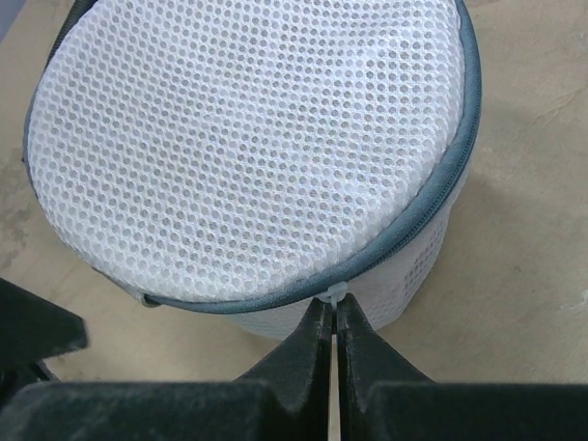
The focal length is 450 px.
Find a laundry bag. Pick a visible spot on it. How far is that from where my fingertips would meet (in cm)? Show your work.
Where the fingertips would meet: at (334, 302), depth ~ 15.0 cm
Laundry bag: at (252, 127), depth ~ 15.1 cm
Forward = object depth - fingertip depth = 15.1 - 15.0 = 0.1 cm
Right of the fingertips ~ -2.7 cm
Down from the fingertips ~ -5.9 cm
Total distance = sqrt(forward**2 + right**2 + down**2) = sqrt(0.1**2 + (-2.7)**2 + (-5.9)**2) = 6.5 cm
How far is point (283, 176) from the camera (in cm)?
14.3
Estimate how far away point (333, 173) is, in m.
0.140
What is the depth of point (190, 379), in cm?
29.2
